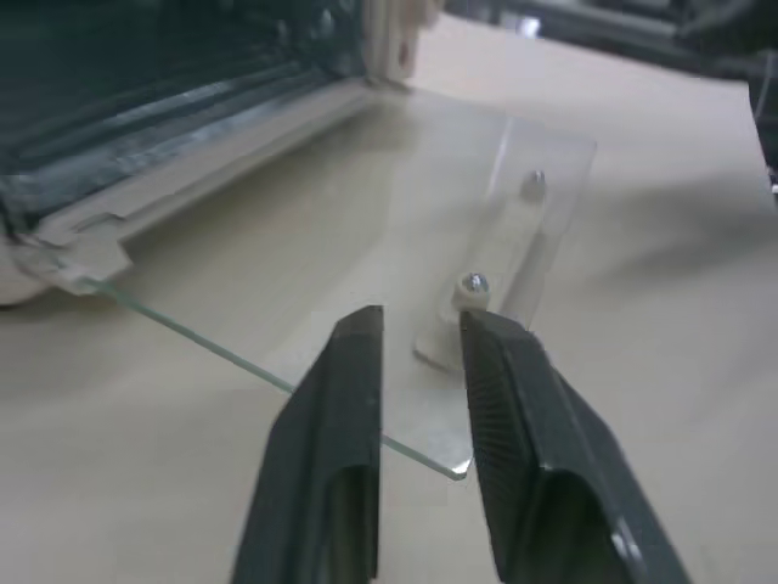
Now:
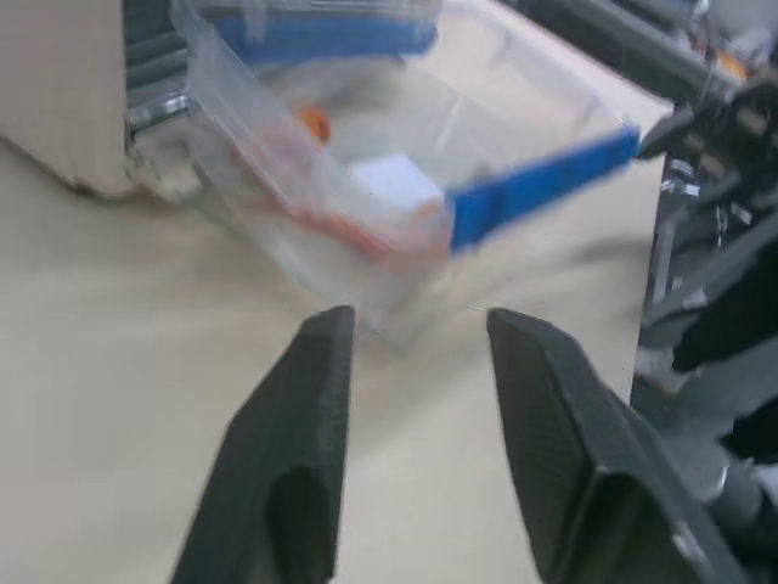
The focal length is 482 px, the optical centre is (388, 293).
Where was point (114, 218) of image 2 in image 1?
[23, 322]
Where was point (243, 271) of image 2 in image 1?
[189, 364]
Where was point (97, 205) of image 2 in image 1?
[4, 308]
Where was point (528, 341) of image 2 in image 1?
on the gripper
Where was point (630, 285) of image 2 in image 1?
[754, 290]
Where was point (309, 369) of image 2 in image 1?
on the gripper
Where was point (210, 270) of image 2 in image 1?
[144, 369]
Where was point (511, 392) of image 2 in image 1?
on the gripper
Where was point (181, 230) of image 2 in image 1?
[110, 322]
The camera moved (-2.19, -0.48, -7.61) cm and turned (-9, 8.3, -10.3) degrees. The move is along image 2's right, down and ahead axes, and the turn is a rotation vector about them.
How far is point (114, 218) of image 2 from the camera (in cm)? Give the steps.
In image 1: (23, 322)
Lens distortion: small
Without the rotation = (23, 322) rotated by (9, -8.3, 10.3) degrees = (-100, 162)
Disparity in x = -100 - 114 = -214 px
Pixels from centre = -100 - 388 = -488 px
Depth = (focal length × move right - pixels from centre × move ahead) / disparity = (482 × (-2.19) - (-488) × (-7.61)) / (-214) = (-1055.58 - 3713.68) / (-214) = -4769.26 / (-214) = 22.3 cm
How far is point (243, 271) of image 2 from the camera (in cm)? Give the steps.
In image 1: (189, 364)
Lens distortion: small
Without the rotation = (189, 364) rotated by (9, -8.3, 10.3) degrees = (100, 245)
Disparity in x = 100 - 243 = -143 px
Pixels from centre = 100 - 388 = -288 px
Depth = (focal length × move right - pixels from centre × move ahead) / disparity = (482 × (-2.19) - (-288) × (-7.61)) / (-143) = (-1055.58 - 2191.68) / (-143) = -3247.26 / (-143) = 22.7 cm
